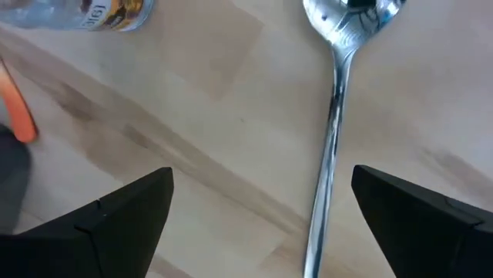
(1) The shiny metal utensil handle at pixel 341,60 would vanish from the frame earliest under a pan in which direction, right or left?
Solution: left
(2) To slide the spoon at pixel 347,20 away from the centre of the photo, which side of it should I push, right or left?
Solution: left
